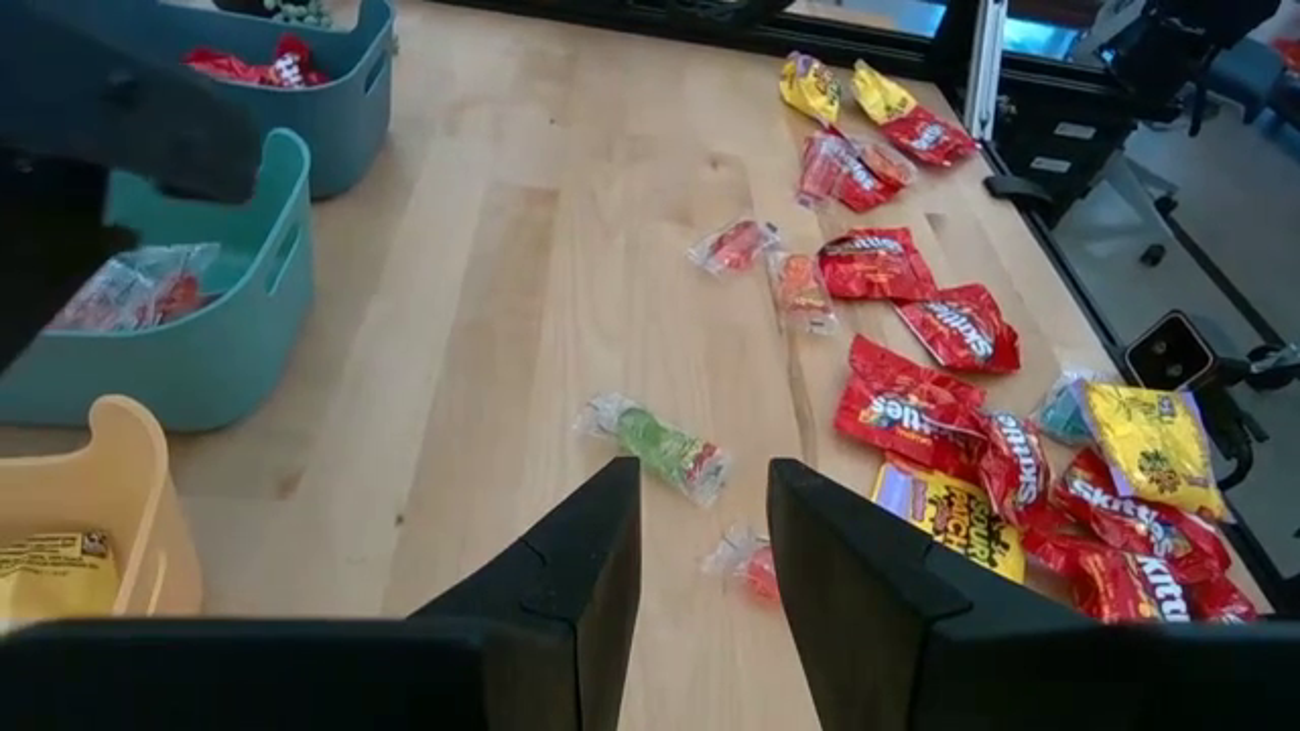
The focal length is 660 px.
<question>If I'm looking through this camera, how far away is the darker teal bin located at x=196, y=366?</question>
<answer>0.250 meters</answer>
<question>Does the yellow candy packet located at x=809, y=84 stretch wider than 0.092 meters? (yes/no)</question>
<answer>no</answer>
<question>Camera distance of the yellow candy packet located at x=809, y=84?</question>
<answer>0.582 meters</answer>
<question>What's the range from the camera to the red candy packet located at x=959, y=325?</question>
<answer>0.406 meters</answer>
